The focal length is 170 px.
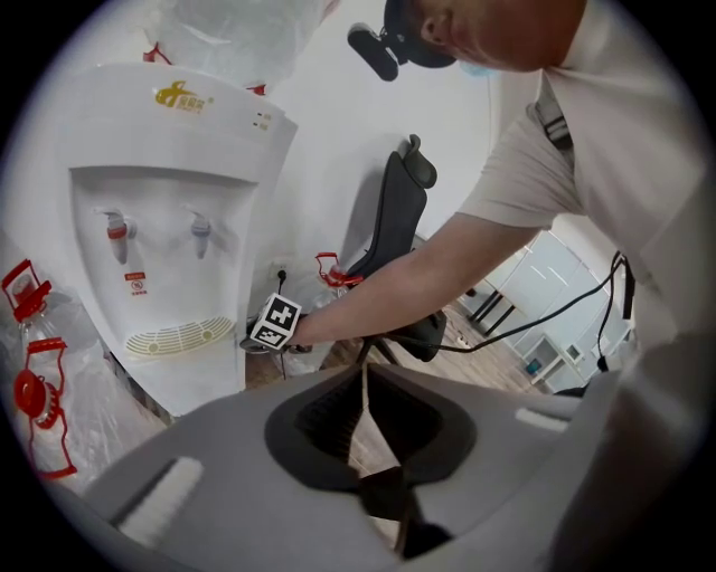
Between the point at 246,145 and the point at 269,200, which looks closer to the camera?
the point at 246,145

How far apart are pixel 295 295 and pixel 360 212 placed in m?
0.499

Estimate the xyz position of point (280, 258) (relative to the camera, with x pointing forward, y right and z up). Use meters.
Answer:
(0.641, -0.321, 0.104)

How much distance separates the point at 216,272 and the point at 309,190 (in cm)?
43.9

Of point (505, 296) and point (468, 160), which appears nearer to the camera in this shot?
point (468, 160)

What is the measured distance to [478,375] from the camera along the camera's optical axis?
1430mm

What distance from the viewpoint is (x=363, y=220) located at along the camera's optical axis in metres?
0.843

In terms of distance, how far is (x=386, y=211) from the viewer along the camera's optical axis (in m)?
0.670

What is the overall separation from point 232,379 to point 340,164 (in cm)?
83.1

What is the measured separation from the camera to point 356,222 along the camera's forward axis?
821 mm

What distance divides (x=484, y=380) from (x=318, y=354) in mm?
1819

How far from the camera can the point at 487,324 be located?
2.677m

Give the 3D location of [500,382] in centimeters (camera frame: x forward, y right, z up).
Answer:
(150.6, 168.6, -118.2)

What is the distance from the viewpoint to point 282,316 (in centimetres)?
30.3

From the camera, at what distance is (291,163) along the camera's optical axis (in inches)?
17.06

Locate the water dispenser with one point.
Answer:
(169, 222)

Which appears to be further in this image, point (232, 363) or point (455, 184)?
point (455, 184)

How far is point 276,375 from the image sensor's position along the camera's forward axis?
656 mm
